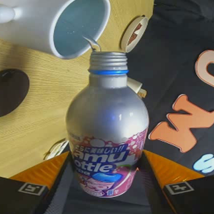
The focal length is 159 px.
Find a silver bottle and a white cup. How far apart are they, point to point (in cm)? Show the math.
Silver bottle: pixel (107, 129), depth ≈ 9.9 cm
White cup: pixel (48, 18), depth ≈ 8.3 cm
Difference in the image plane ≈ 8.7 cm
Depth difference = 9.9 - 8.3 = 1.6 cm
Straight-line distance = sqrt(difference in the image plane^2 + depth difference^2) = sqrt(8.7^2 + 1.6^2) = 8.8 cm
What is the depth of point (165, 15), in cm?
64.6
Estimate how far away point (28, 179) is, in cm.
8.1
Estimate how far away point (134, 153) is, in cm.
11.3
